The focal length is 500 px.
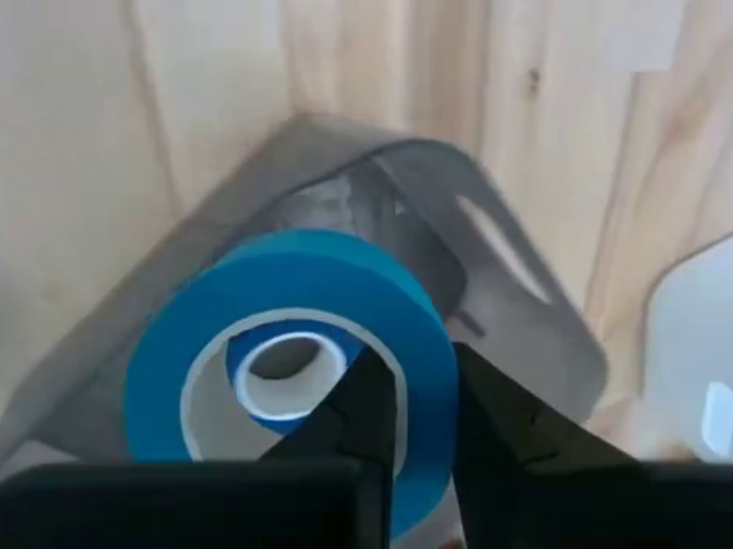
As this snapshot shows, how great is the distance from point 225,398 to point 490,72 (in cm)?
15.9

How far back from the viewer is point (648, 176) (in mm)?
250

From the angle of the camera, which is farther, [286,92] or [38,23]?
[286,92]

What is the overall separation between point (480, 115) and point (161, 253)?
0.135 metres

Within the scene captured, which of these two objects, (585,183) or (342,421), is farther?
(585,183)

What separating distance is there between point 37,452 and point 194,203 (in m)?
0.123

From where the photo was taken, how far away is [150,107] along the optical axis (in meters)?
0.162

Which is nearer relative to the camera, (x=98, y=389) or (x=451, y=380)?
(x=451, y=380)

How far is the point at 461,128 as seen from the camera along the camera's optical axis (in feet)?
0.665

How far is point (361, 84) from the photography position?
181 mm

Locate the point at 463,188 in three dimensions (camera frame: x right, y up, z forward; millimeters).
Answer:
(42, 37, 216)

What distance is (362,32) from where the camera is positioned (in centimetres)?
17.3

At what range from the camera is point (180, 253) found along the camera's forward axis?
0.186m

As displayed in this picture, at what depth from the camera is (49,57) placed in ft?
0.482

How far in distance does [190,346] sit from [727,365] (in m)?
0.271

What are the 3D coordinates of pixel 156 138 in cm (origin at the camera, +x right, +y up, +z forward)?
(-6.9, 4.5, 16.6)

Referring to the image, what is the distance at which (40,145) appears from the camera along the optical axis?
0.512 ft
